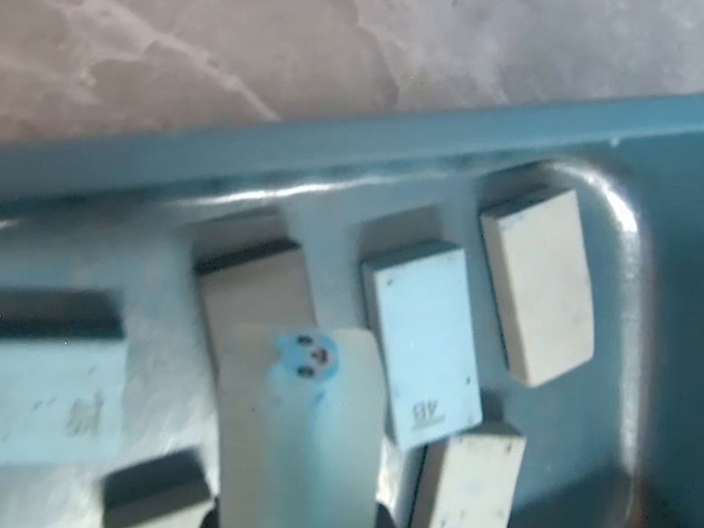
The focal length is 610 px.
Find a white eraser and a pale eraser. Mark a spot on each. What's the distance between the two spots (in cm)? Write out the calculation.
White eraser: at (532, 235), depth ≈ 15.6 cm
Pale eraser: at (466, 488), depth ≈ 15.9 cm
Gap across the image ≈ 6.4 cm
Depth gap = 15.9 - 15.6 = 0.3 cm
Straight-line distance = √(gap across the image² + depth gap²) = √(6.4² + 0.3²) = 6.4 cm
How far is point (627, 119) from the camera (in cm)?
9.2
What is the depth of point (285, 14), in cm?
14.1
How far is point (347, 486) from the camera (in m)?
0.079
